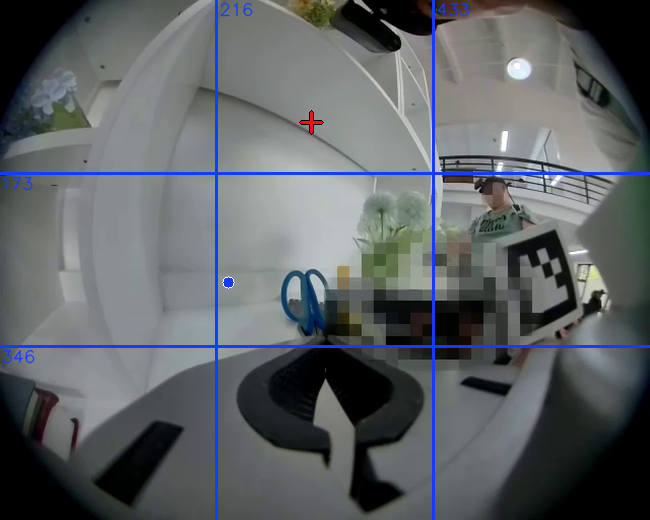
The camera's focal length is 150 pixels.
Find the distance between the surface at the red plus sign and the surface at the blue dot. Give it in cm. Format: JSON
{"estimate_cm": 47.1}

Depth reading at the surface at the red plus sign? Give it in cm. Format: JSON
{"estimate_cm": 33.5}

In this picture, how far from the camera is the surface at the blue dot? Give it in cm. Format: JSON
{"estimate_cm": 32.4}

